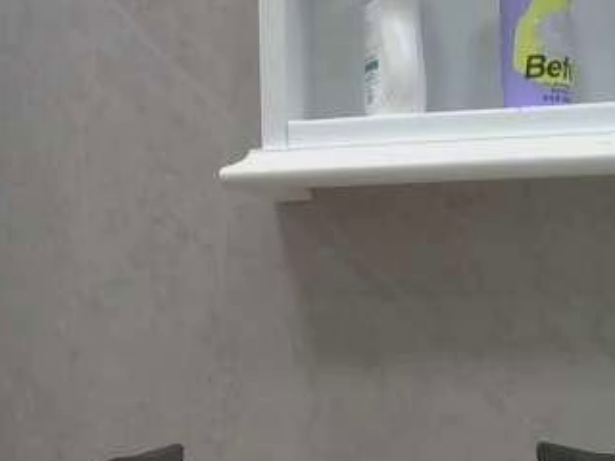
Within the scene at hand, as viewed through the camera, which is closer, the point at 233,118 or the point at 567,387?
the point at 567,387

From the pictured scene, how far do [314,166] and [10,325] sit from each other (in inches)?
13.11

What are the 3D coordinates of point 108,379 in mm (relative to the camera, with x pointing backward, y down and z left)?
(-613, 122, 162)

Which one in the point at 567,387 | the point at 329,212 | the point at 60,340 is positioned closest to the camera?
the point at 567,387

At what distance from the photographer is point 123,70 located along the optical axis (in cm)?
62.1

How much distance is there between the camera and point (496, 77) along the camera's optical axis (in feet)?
1.812

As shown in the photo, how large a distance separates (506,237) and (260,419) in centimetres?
23.3

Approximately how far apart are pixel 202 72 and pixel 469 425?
0.340m

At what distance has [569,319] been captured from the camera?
53.4cm

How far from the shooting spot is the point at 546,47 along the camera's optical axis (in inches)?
18.74

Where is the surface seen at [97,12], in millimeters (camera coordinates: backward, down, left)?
(-627, -176, 170)

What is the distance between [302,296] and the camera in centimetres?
57.9

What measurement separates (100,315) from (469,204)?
0.307 meters

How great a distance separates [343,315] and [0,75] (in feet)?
1.151

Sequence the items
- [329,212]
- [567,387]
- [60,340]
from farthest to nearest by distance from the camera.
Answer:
1. [60,340]
2. [329,212]
3. [567,387]

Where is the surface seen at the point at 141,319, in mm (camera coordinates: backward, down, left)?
(-608, 73, 134)

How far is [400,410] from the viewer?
55.8cm

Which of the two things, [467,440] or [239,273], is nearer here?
[467,440]

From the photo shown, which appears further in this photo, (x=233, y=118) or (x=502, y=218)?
(x=233, y=118)

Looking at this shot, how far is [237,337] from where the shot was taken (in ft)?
1.933

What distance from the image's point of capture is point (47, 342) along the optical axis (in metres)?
0.626

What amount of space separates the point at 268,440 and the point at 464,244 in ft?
0.700

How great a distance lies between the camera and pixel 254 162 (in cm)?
46.5
